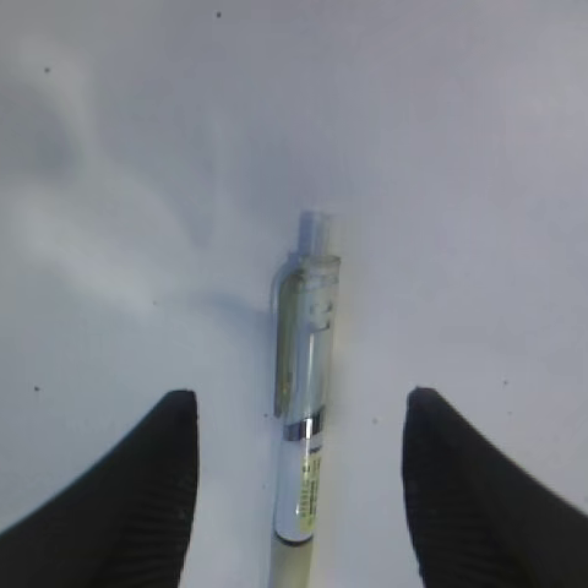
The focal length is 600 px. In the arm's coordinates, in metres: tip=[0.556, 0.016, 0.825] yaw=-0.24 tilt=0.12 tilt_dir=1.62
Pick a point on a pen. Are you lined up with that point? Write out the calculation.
Pen: at (303, 354)
Where the gripper would land: (305, 352)
Gap right in the picture ≈ -0.001 m
Gap up in the picture ≈ 0.000 m
Picture right, in the arm's axes = (cos(yaw), sin(yaw)) = (cos(-0.24), sin(-0.24)) = (0.971, -0.238)
Picture up, in the arm's axes = (-sin(yaw), cos(yaw)) = (0.238, 0.971)
Move = gap right × picture right + gap up × picture up = -0.001 × (0.971, -0.238) + 0.000 × (0.238, 0.971) = (-0.001, 0.000) m
New position = tip + move = (0.556, 0.016) + (-0.001, 0.000) = (0.555, 0.016) m
Distance to move = √((-0.001)² + 0.000²) = 0.001 m
Lined up (within 0.02 m)? 0.001 < 0.02, so yes
